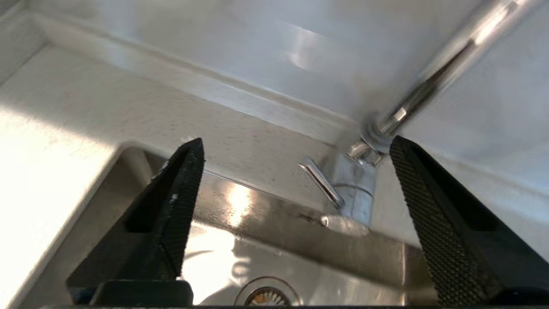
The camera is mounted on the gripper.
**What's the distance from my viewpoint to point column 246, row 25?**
27.9 centimetres

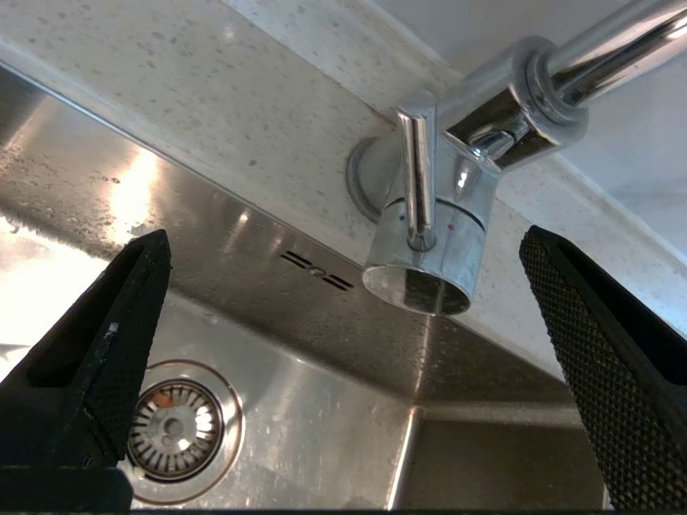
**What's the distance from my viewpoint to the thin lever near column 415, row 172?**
15.2 centimetres

